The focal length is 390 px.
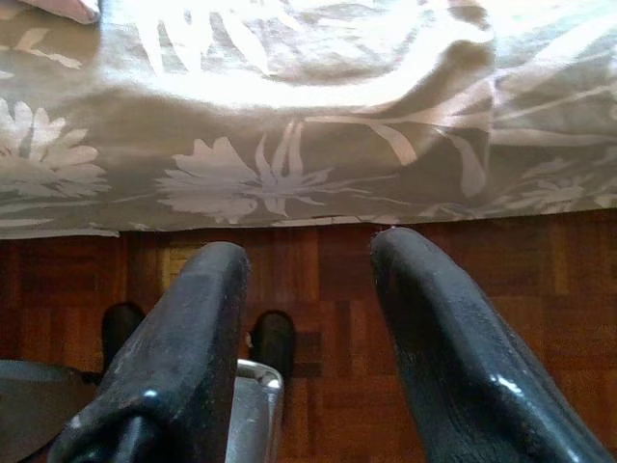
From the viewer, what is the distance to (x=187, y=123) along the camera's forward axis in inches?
11.30

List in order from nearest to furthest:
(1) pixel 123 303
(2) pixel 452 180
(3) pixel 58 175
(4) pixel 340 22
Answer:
(4) pixel 340 22 < (3) pixel 58 175 < (2) pixel 452 180 < (1) pixel 123 303

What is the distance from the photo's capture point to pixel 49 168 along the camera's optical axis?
309 millimetres

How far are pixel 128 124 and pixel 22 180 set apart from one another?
0.122 meters

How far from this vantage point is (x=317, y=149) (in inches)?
12.35

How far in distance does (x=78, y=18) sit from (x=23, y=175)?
0.146 metres

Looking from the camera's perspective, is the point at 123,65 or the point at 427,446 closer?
the point at 427,446

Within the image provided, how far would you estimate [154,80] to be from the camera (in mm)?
262

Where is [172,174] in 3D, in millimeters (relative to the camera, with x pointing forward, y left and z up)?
(332, 114, 47)

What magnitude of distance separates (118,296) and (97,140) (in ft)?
1.521

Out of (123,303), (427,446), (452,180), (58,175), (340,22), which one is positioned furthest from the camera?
(123,303)

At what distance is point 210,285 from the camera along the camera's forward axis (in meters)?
0.073

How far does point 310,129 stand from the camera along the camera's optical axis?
0.294 metres

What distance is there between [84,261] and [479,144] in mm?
663

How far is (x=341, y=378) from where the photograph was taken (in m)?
0.684

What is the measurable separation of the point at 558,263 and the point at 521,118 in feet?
1.687

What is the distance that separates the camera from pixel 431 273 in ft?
0.238

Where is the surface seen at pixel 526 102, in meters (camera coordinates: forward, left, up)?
(0.290, -0.170, 0.096)

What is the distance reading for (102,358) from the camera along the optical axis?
680mm

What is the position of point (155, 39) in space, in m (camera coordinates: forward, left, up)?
(0.251, 0.097, 0.124)

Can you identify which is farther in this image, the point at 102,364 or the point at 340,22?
the point at 102,364

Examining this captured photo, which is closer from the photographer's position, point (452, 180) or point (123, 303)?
point (452, 180)

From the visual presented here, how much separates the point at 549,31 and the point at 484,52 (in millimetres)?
44
